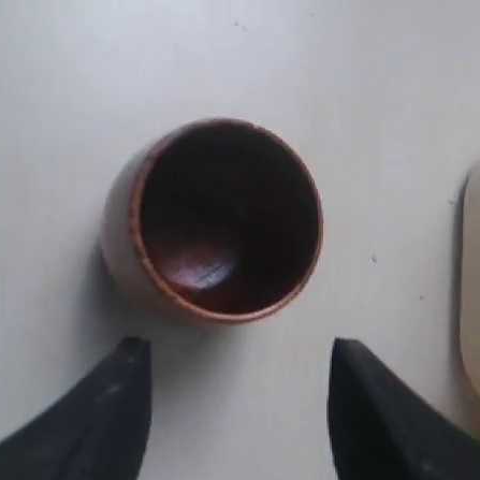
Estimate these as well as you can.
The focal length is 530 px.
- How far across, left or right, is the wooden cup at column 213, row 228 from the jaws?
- About 1.3 cm left, I think.
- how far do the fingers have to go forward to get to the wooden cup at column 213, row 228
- 12.1 cm ahead.
